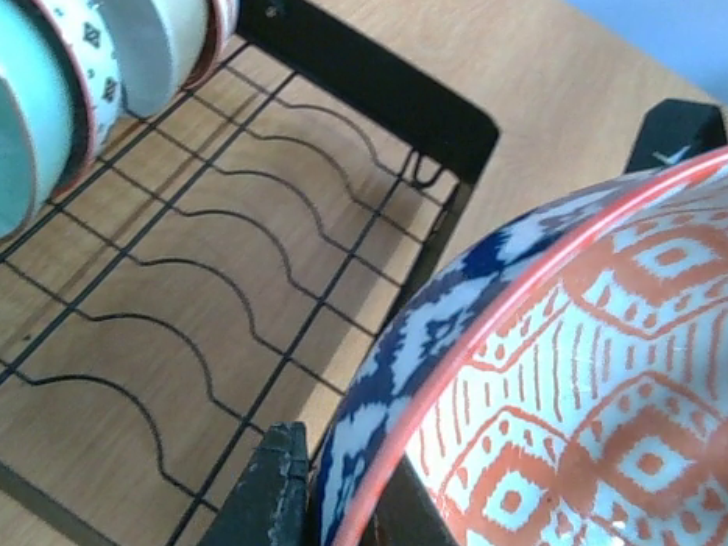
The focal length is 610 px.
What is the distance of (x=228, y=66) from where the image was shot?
1.245ft

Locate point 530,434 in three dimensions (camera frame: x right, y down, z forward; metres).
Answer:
(0.032, 0.031, 0.120)

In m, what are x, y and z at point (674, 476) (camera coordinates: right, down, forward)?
(0.063, 0.041, 0.129)

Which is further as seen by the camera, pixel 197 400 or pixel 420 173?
pixel 420 173

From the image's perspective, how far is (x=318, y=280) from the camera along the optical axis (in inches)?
13.12

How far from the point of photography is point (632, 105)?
0.553 metres

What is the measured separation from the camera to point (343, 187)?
374 mm

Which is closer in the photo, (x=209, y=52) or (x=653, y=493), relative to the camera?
(x=653, y=493)

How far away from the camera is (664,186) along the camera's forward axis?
74mm

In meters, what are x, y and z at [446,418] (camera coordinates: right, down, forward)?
(0.014, 0.025, 0.109)

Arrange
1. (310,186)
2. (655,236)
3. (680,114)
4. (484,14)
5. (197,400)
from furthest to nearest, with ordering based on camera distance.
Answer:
1. (484,14)
2. (310,186)
3. (197,400)
4. (680,114)
5. (655,236)

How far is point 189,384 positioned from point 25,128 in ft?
0.433

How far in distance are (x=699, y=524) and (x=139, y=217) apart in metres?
0.272

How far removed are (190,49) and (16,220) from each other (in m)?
0.115

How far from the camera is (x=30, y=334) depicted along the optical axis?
0.263m

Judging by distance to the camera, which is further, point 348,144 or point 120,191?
point 348,144

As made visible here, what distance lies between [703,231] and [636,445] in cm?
4.7

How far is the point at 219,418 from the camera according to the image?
0.907ft

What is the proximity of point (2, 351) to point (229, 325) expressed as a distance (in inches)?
3.98

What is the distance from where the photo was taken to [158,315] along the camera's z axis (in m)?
0.290

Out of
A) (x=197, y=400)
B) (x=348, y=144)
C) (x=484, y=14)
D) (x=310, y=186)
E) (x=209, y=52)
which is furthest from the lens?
(x=484, y=14)

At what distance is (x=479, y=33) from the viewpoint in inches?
20.72

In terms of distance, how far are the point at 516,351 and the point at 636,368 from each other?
0.094 feet
